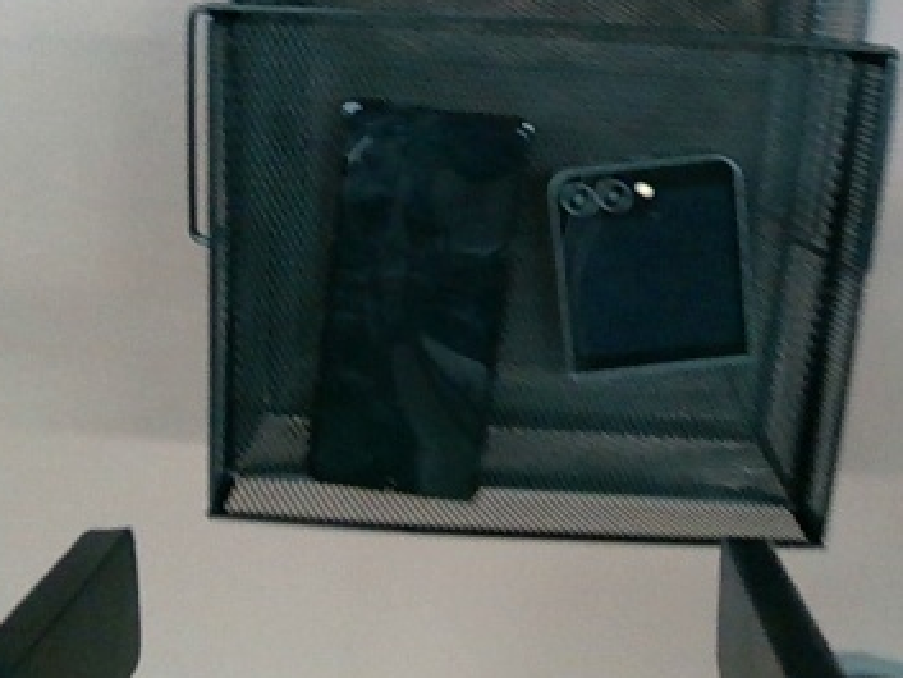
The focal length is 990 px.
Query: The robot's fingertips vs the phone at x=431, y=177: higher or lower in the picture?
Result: lower
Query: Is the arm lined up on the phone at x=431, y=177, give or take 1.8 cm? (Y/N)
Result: N
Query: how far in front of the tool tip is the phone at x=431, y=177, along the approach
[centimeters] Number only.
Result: 22
